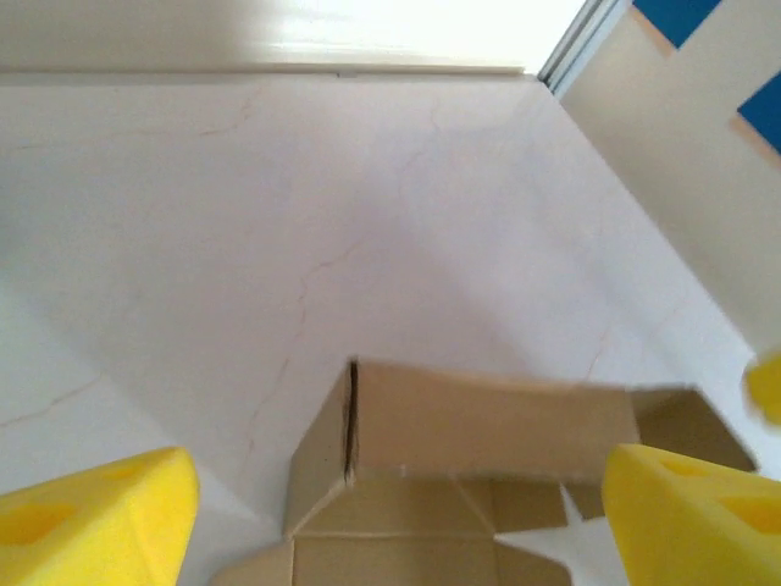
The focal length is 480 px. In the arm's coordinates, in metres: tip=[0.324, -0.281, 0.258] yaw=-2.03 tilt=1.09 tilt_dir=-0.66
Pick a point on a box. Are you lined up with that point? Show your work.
Box: pixel (419, 464)
Spot straight below the gripper: (255, 570)
Gap right in the picture ≈ 0.043 m
Gap up in the picture ≈ 0.027 m
Picture right, in the arm's axes = (cos(yaw), sin(yaw)) = (cos(-2.03), sin(-2.03)) = (-0.443, -0.896)
Picture up, in the arm's axes = (-sin(yaw), cos(yaw)) = (0.896, -0.443)
Move = gap right × picture right + gap up × picture up = 0.043 × (-0.443, -0.896) + 0.027 × (0.896, -0.443) = (0.005, -0.050) m
New position = tip + move = (0.324, -0.281) + (0.005, -0.050) = (0.329, -0.331) m
Length of the move = √(0.005² + (-0.050)²) = 0.050 m
Lined up (within 0.02 m)? 0.050 ≥ 0.02, so no
